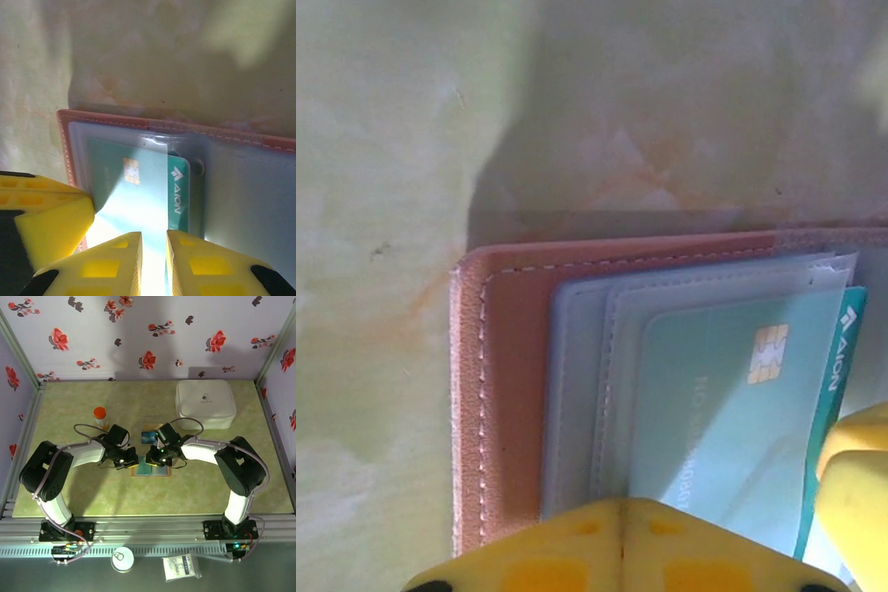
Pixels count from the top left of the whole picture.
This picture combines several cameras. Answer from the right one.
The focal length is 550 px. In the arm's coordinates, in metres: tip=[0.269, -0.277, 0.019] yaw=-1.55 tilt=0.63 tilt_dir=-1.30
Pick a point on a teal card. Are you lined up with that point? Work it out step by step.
Teal card: at (729, 405)
Going straight down, the gripper lands at: (622, 493)
Gap right in the picture ~ 0.020 m
Gap up in the picture ~ 0.013 m
Picture right, in the arm's axes = (cos(yaw), sin(yaw)) = (cos(-1.55), sin(-1.55)) = (0.021, -1.000)
Picture up, in the arm's axes = (-sin(yaw), cos(yaw)) = (1.000, 0.021)
Move = gap right * picture right + gap up * picture up = 0.020 * (0.021, -1.000) + 0.013 * (1.000, 0.021) = (0.013, -0.020) m
New position = tip + move = (0.269, -0.277) + (0.013, -0.020) = (0.282, -0.297) m
Distance to move = sqrt(0.013**2 + (-0.020)**2) = 0.024 m
Lined up (within 0.02 m)? 0.024 >= 0.02, so no
